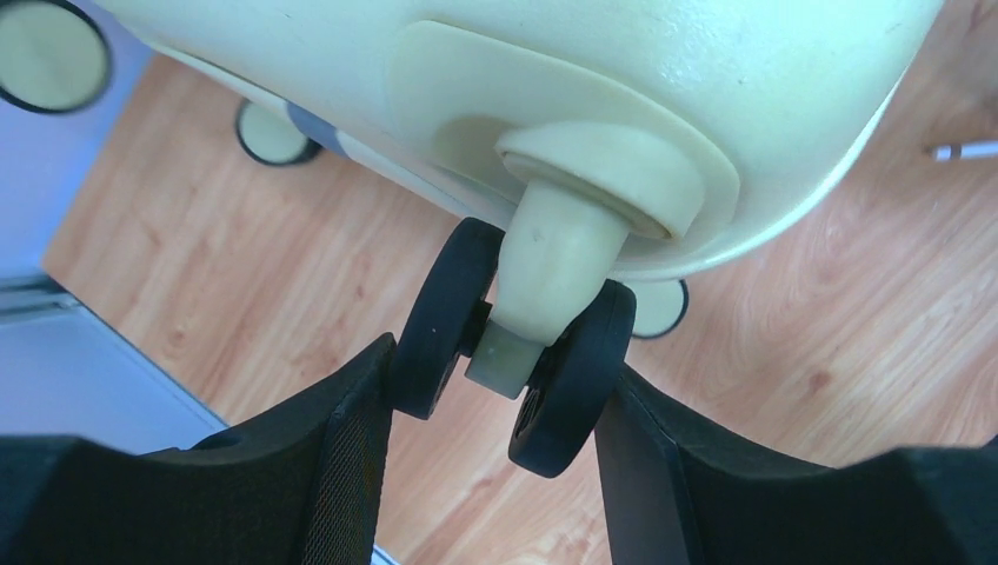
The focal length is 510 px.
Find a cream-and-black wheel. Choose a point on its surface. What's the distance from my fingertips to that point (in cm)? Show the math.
Where the fingertips would meet: at (505, 351), depth ≈ 14.9 cm
Cream-and-black wheel: at (275, 144), depth ≈ 39.1 cm
Forward = object depth - fingertip depth = 39.1 - 14.9 = 24.2 cm
Right of the fingertips ≈ -17.9 cm
Down from the fingertips ≈ -13.0 cm
Straight-line distance = √(forward² + right² + down²) = √(24.2² + (-17.9)² + (-13.0)²) = 32.8 cm
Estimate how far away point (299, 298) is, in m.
0.431
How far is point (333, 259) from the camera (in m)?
0.423
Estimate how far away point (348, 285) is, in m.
0.423
